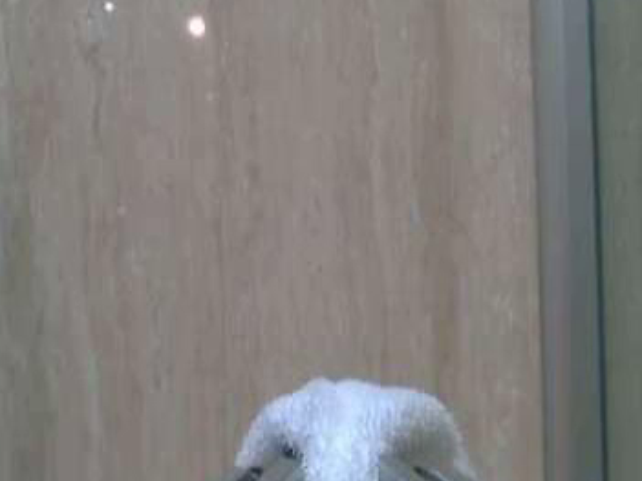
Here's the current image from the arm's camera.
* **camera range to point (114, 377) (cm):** 44.1
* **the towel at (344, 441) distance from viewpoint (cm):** 17.3
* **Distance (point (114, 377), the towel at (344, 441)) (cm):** 31.5
